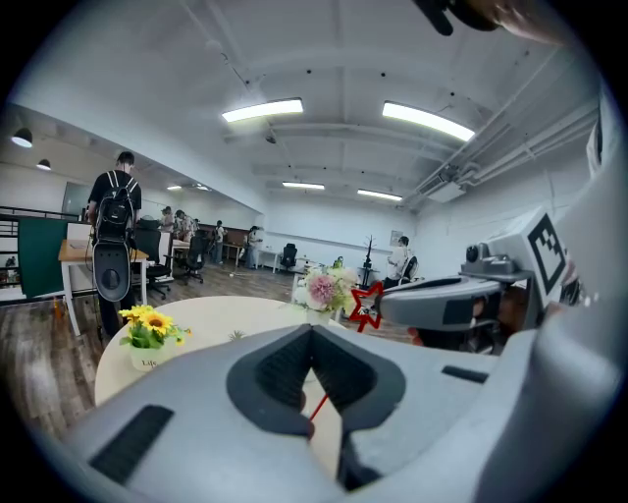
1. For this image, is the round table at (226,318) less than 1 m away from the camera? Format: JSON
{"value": true}
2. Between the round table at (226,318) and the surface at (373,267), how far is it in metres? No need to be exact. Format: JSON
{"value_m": 4.7}
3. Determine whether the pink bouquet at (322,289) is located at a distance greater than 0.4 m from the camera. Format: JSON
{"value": false}
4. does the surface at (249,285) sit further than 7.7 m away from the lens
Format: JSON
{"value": false}
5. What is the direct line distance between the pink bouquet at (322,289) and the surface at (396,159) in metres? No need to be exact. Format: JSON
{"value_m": 3.8}
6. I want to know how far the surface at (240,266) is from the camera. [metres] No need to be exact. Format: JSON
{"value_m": 4.6}
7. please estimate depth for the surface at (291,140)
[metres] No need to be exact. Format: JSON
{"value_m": 2.8}
